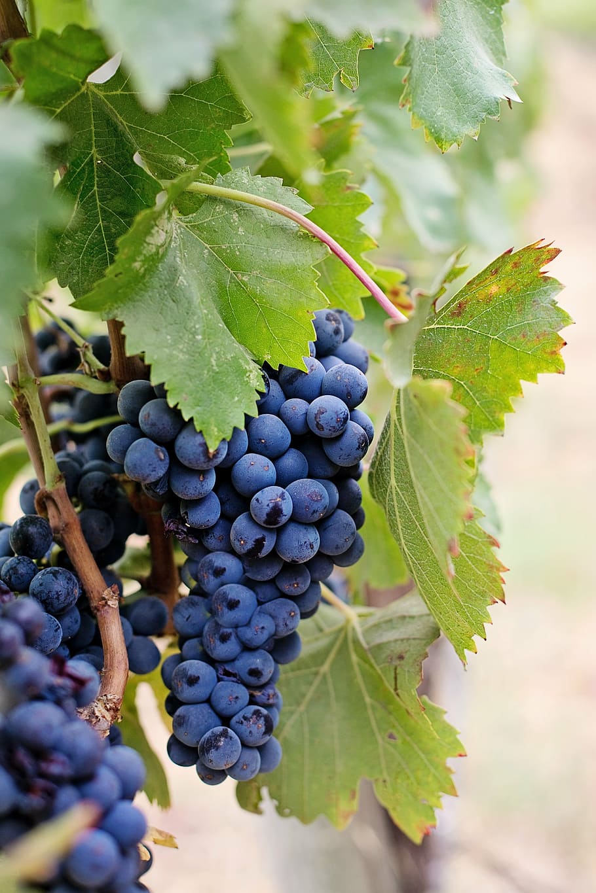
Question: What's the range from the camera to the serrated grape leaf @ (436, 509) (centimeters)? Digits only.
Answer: 40.9

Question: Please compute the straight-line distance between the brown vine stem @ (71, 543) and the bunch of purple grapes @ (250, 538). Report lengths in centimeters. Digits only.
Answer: 6.4

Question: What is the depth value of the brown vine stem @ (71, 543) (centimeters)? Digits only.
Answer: 44.5

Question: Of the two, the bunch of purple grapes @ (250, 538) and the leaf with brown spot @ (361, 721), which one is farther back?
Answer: leaf with brown spot

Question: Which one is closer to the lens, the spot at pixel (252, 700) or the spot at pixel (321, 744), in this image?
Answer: spot at pixel (252, 700)

